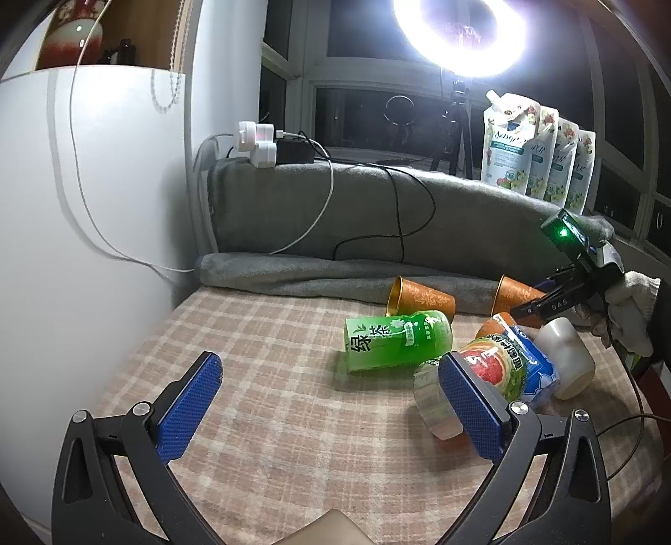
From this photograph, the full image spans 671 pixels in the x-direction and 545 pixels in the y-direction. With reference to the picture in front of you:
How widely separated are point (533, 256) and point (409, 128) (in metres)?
0.853

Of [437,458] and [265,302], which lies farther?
[265,302]

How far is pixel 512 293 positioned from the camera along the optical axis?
293mm

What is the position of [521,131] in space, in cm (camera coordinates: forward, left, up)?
(34.2, -37.6, 29.1)

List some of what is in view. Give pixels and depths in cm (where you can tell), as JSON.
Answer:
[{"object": "checked cloth", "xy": [273, 377], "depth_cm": 25.8}, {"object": "grey blanket roll", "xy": [315, 277], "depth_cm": 39.1}, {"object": "grapefruit-label bottle", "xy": [482, 369]}, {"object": "white cup", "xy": [566, 365]}, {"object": "green tea bottle", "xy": [396, 342], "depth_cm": 24.8}]

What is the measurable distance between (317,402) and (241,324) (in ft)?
0.513

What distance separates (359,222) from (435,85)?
913mm

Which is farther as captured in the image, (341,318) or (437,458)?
(341,318)

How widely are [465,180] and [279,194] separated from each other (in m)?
0.296

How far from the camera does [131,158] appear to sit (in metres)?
0.252

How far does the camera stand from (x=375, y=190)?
1.157 ft

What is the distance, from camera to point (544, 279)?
359mm

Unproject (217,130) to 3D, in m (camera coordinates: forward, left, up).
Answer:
(0.432, 0.234, 0.306)

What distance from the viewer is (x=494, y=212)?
1.084 ft

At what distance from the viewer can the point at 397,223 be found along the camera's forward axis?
367 mm

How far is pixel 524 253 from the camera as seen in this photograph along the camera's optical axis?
0.348 m

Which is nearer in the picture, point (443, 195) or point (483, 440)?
point (483, 440)

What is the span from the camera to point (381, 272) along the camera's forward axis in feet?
1.271
